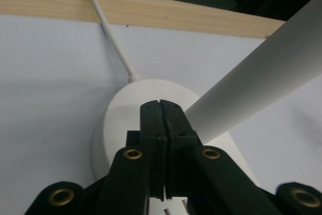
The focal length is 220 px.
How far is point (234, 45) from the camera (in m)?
0.312
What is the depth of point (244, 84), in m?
0.088
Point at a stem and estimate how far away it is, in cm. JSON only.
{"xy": [272, 68], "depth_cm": 7.9}
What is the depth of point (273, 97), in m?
0.087
